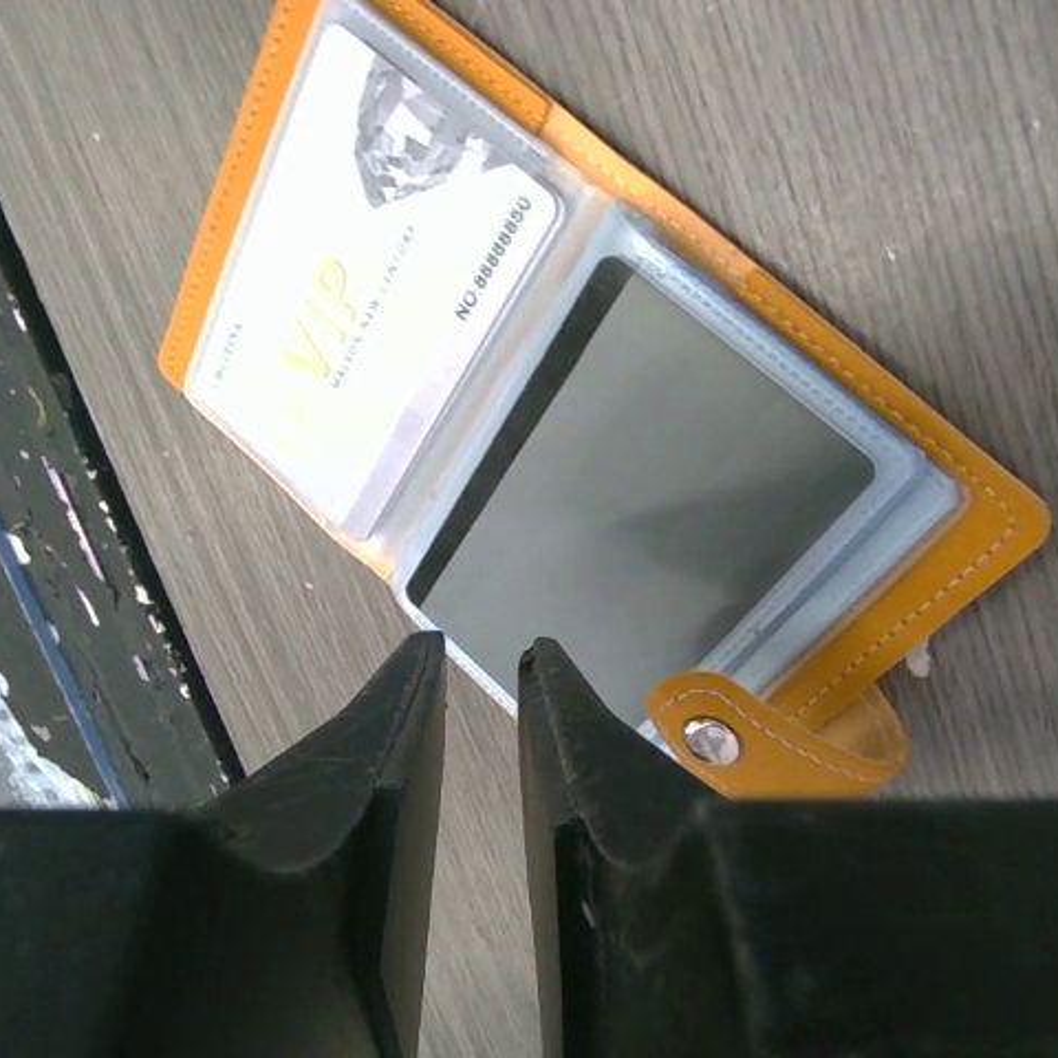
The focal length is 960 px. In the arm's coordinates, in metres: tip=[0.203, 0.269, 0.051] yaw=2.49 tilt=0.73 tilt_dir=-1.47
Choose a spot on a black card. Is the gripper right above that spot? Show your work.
Black card: at (629, 499)
Where the gripper would land: (572, 583)
Gap right in the image ≈ 0.011 m
Gap up in the image ≈ 0.018 m
Image right, in the arm's axes = (cos(yaw), sin(yaw)) = (cos(2.49), sin(2.49)) = (-0.795, 0.606)
Image up, in the arm's axes = (-sin(yaw), cos(yaw)) = (-0.606, -0.795)
Move = gap right × image right + gap up × image up = 0.011 × (-0.795, 0.606) + 0.018 × (-0.606, -0.795) = (-0.020, -0.008) m
New position = tip + move = (0.203, 0.269) + (-0.020, -0.008) = (0.183, 0.261) m
Length of the move = √((-0.020)² + (-0.008)²) = 0.022 m
Lined up (within 0.02 m)? 0.022 ≥ 0.02, so no
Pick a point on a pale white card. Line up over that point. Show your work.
Pale white card: at (366, 287)
Where the gripper would land: (572, 583)
Gap right in the image ≈ -0.044 m
Gap up in the image ≈ 0.051 m
Image right, in the arm's axes = (cos(yaw), sin(yaw)) = (cos(2.49), sin(2.49)) = (-0.795, 0.606)
Image up, in the arm's axes = (-sin(yaw), cos(yaw)) = (-0.606, -0.795)
Move = gap right × image right + gap up × image up = -0.044 × (-0.795, 0.606) + 0.051 × (-0.606, -0.795) = (0.004, -0.067) m
New position = tip + move = (0.203, 0.269) + (0.004, -0.067) = (0.207, 0.202) m
Length of the move = √(0.004² + (-0.067)²) = 0.067 m
Lined up to begin with (within 0.02 m)? 0.067 ≥ 0.02, so no
